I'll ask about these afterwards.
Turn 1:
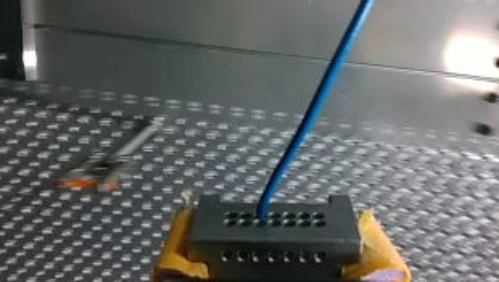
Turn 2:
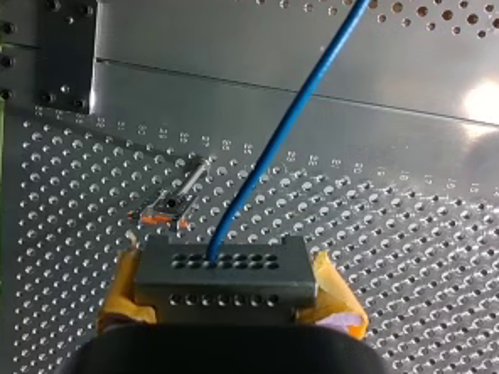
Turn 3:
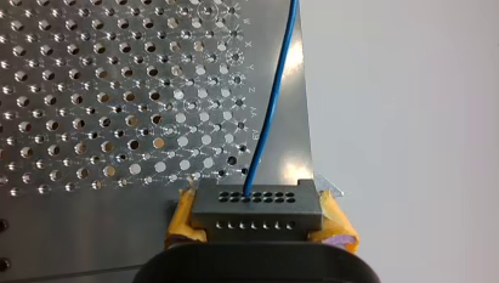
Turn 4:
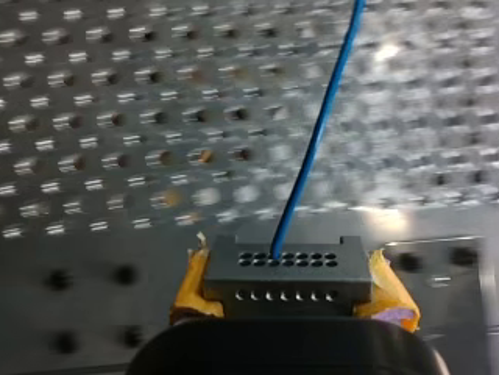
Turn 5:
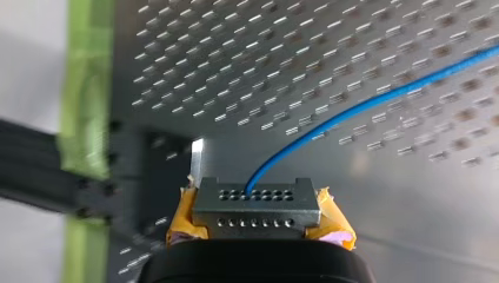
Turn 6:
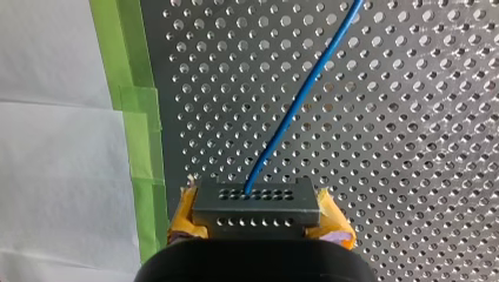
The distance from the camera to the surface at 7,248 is 52.9 cm.
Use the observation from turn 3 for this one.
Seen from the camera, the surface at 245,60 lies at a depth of 32.0 cm.
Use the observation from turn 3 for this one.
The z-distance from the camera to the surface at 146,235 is 29.8 cm.
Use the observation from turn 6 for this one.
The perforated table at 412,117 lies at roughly 33.8 cm from the camera.
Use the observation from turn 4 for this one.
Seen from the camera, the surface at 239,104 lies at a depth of 23.3 cm.
